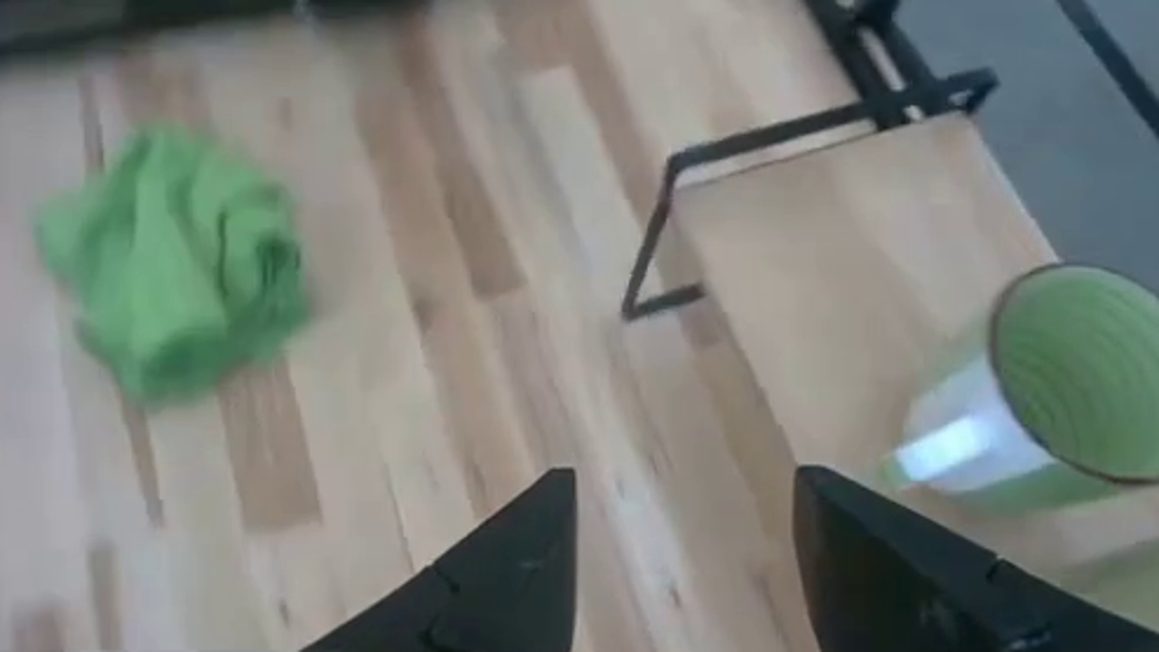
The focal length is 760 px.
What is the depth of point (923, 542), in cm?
7.9
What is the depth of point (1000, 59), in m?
1.90
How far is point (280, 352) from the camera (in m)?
0.51
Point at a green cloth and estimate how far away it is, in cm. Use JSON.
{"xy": [170, 242], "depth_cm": 47.8}
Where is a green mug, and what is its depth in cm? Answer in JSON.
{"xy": [1061, 416], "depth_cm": 31.3}
